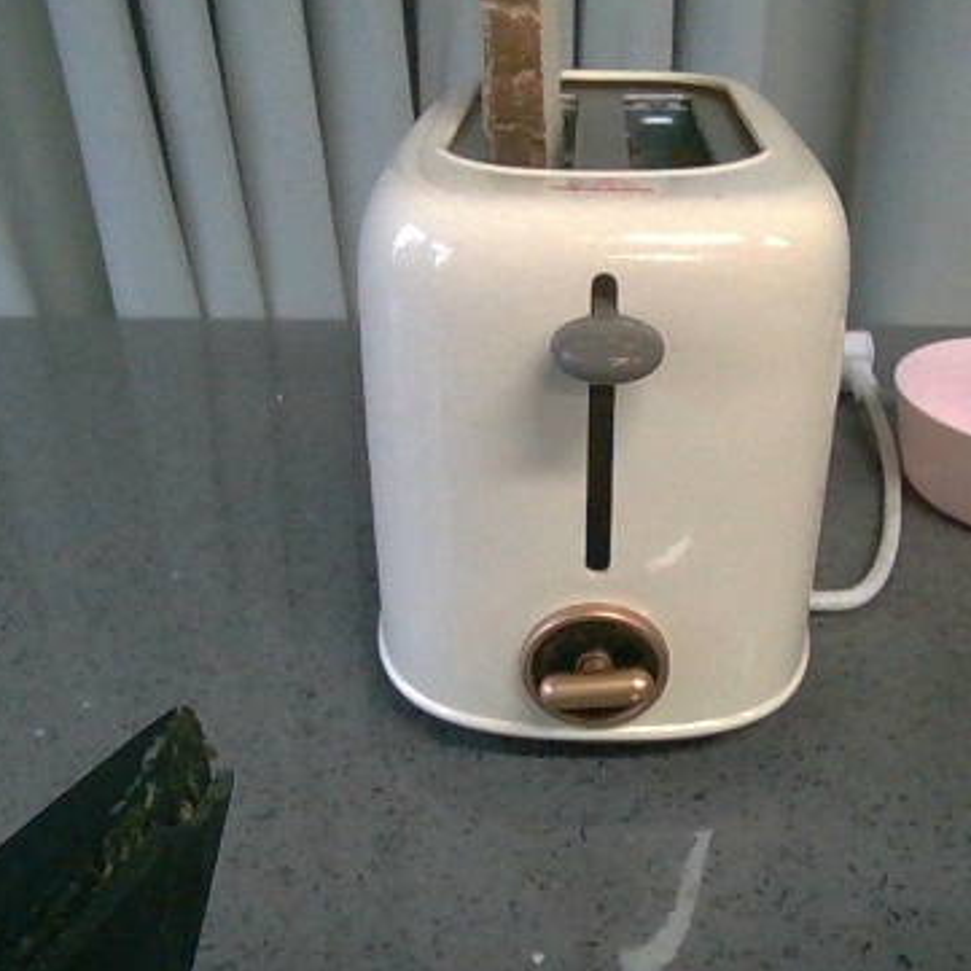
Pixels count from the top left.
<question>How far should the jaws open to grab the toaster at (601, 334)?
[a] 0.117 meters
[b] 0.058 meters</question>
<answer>[a] 0.117 meters</answer>
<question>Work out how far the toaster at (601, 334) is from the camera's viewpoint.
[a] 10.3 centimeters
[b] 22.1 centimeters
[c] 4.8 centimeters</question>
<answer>[b] 22.1 centimeters</answer>
